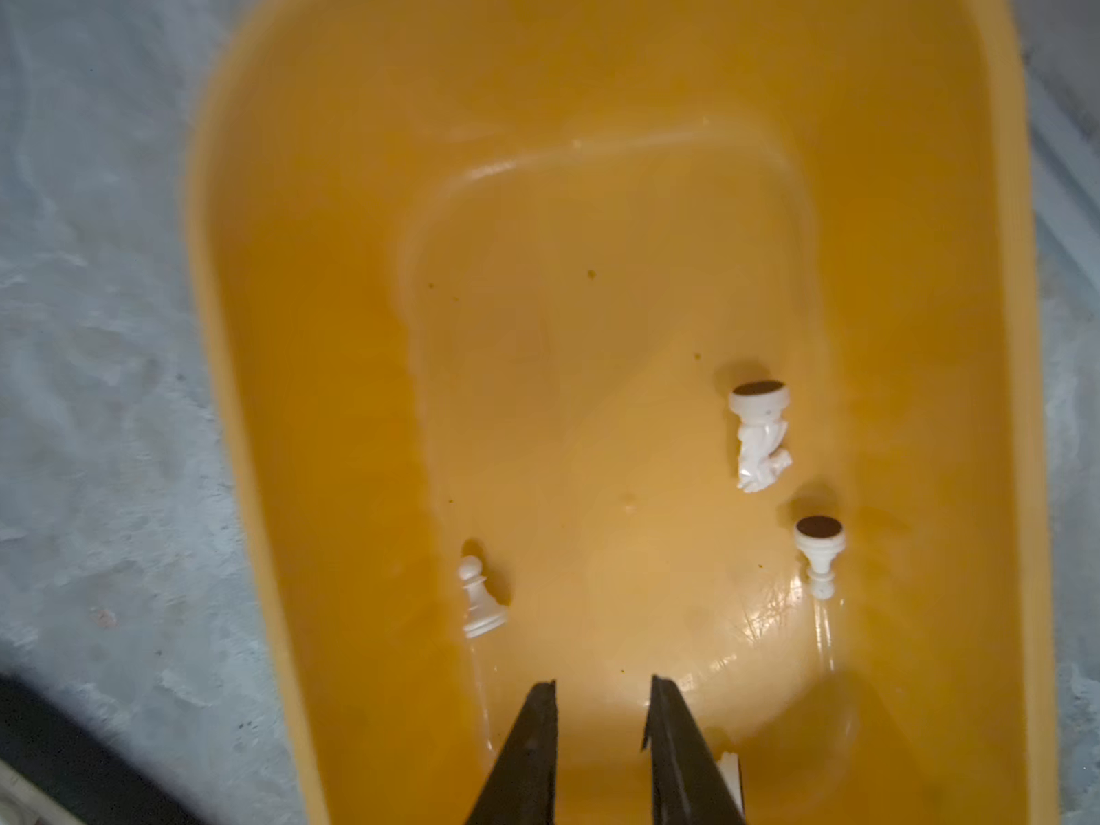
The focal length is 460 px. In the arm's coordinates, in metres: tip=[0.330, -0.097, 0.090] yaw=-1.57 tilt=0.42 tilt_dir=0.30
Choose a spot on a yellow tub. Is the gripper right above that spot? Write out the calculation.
Yellow tub: at (309, 372)
Where the gripper would land: (623, 584)
Error right in the image ≈ -0.078 m
Error up in the image ≈ 0.066 m
Image right, in the arm's axes = (cos(yaw), sin(yaw)) = (cos(-1.57), sin(-1.57)) = (0.001, -1.000)
Image up, in the arm's axes = (-sin(yaw), cos(yaw)) = (1.000, 0.001)
Move = error right × image right + error up × image up = -0.078 × (0.001, -1.000) + 0.066 × (1.000, 0.001) = (0.066, 0.078) m
New position = tip + move = (0.330, -0.097) + (0.066, 0.078) = (0.396, -0.019) m
Distance to move = √(0.066² + 0.078²) = 0.102 m
Lined up (within 0.02 m)? 0.102 ≥ 0.02, so no
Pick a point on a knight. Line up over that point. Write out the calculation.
Knight: at (759, 435)
Where the gripper would land: (623, 584)
Error right in the image ≈ 0.043 m
Error up in the image ≈ 0.049 m
Image right, in the arm's axes = (cos(yaw), sin(yaw)) = (cos(-1.57), sin(-1.57)) = (0.001, -1.000)
Image up, in the arm's axes = (-sin(yaw), cos(yaw)) = (1.000, 0.001)
Move = error right × image right + error up × image up = 0.043 × (0.001, -1.000) + 0.049 × (1.000, 0.001) = (0.049, -0.043) m
New position = tip + move = (0.330, -0.097) + (0.049, -0.043) = (0.379, -0.140) m
Distance to move = √(0.049² + (-0.043)²) = 0.065 m
Lined up already (within 0.02 m)? 0.065 ≥ 0.02, so no
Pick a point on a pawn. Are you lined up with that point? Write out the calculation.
Pawn: at (819, 554)
Where the gripper would land: (623, 584)
Error right in the image ≈ 0.063 m
Error up in the image ≈ 0.014 m
Image right, in the arm's axes = (cos(yaw), sin(yaw)) = (cos(-1.57), sin(-1.57)) = (0.001, -1.000)
Image up, in the arm's axes = (-sin(yaw), cos(yaw)) = (1.000, 0.001)
Move = error right × image right + error up × image up = 0.063 × (0.001, -1.000) + 0.014 × (1.000, 0.001) = (0.014, -0.063) m
New position = tip + move = (0.330, -0.097) + (0.014, -0.063) = (0.344, -0.160) m
Distance to move = √(0.014² + (-0.063)²) = 0.065 m
Lined up (within 0.02 m)? 0.065 ≥ 0.02, so no
